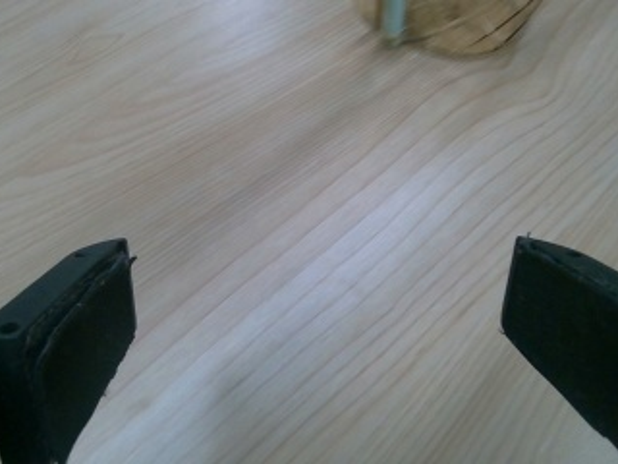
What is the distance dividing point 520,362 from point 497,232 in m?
0.05

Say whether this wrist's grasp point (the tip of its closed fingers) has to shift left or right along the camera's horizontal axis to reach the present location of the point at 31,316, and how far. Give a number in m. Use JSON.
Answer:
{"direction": "left", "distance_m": 0.041}

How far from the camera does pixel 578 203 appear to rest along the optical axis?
0.625 feet

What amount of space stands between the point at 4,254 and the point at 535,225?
228 mm

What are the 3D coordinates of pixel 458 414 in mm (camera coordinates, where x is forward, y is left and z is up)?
(150, -52, -64)

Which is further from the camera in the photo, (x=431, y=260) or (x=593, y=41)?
(x=593, y=41)

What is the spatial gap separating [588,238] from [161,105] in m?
0.20

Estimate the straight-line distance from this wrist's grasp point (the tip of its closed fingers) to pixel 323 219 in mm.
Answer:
70

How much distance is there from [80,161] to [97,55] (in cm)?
7.2

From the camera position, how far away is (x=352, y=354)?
158mm

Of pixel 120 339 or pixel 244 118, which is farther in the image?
pixel 244 118

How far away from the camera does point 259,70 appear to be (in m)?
0.22

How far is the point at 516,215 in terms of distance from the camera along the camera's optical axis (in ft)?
0.61

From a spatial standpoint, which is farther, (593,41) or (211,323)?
(593,41)

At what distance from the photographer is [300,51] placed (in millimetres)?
226

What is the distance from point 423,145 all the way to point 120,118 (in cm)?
14.9

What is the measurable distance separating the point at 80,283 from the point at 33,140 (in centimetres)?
16.9

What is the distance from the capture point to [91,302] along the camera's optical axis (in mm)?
72

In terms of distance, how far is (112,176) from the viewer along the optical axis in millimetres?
189

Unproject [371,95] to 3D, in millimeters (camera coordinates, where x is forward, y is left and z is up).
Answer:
(214, -31, 68)

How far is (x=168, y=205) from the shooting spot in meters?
0.18

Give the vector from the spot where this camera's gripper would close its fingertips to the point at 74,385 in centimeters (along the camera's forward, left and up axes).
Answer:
(-4.8, 3.9, -1.8)

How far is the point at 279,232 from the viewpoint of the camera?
17.9 centimetres

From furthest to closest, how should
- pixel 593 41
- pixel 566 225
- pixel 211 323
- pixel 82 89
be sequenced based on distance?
pixel 593 41, pixel 82 89, pixel 566 225, pixel 211 323

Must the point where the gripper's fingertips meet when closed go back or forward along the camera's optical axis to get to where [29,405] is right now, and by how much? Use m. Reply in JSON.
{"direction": "back", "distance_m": 0.058}

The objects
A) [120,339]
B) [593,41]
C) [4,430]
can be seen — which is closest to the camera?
[4,430]

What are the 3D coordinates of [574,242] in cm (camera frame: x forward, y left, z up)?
(18.2, -10.9, -0.4)
